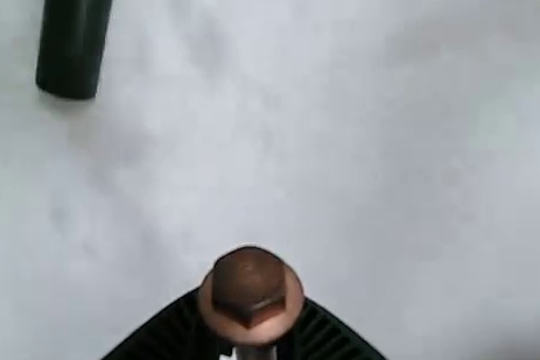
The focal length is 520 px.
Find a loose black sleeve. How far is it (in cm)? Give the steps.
Position in the image: (76, 29)
Edges: (41, 27), (105, 36)
Span in the image = sqrt((105 - 41)^2 + (36 - 27)^2) = 65 px
Real span ≈ 2.0 cm
Depth = focal length * real span / span in the image = 520 * 2.0 / 65 = 16.0 cm
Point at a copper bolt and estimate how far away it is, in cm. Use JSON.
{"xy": [253, 315], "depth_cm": 10.7}
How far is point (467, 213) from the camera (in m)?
0.20
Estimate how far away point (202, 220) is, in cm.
19.8
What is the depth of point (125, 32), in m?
0.17
